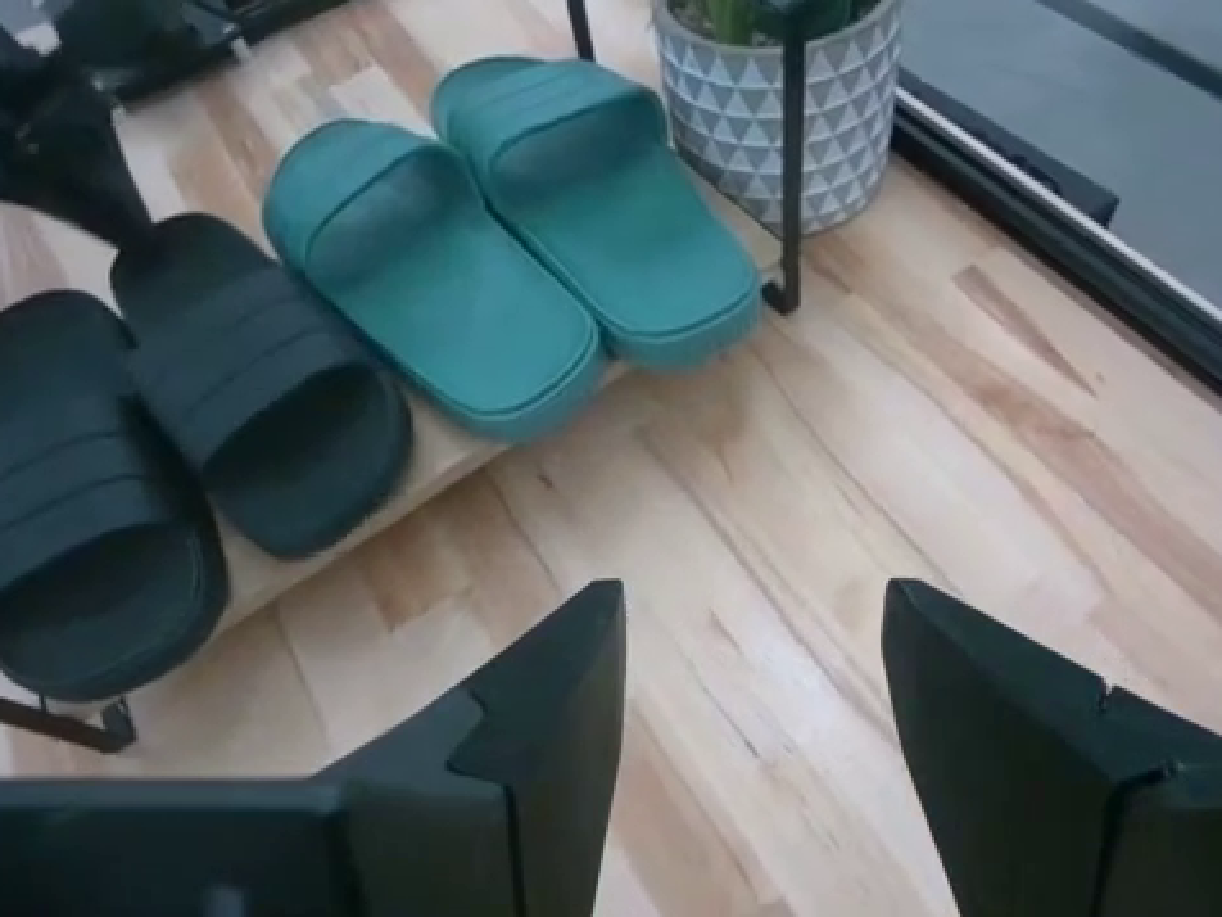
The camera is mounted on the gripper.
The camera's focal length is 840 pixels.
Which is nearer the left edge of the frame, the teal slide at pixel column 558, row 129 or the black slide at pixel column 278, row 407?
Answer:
the black slide
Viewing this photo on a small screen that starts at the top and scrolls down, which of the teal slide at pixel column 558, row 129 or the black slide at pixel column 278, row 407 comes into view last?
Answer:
the black slide
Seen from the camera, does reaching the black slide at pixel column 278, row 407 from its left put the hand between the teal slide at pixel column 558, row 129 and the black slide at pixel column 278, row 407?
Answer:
no
